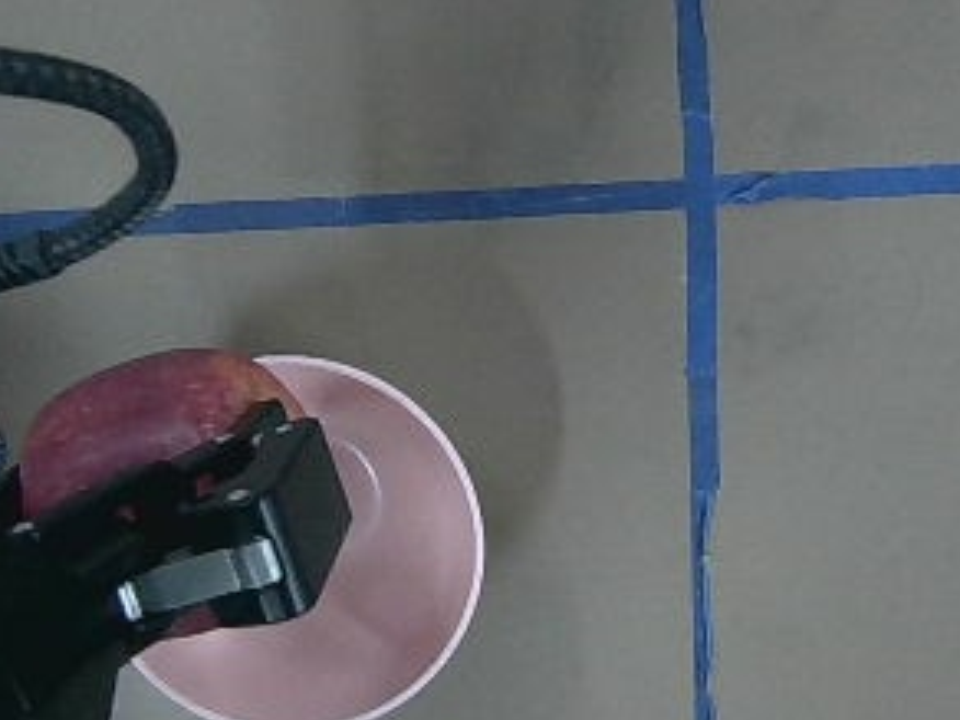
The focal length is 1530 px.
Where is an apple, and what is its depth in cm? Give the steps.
Pixel: (152, 406)
Edges: (22, 462), (264, 368)
Size in pixels = sqrt((264 - 22)**2 + (462 - 368)**2) = 260 px
Actual size ~ 5.9 cm
Depth = focal length * actual size / size in pixels = 1530 * 5.9 / 260 = 34.7 cm
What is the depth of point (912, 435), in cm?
51.6
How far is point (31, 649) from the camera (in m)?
0.277
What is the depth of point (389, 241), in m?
0.504
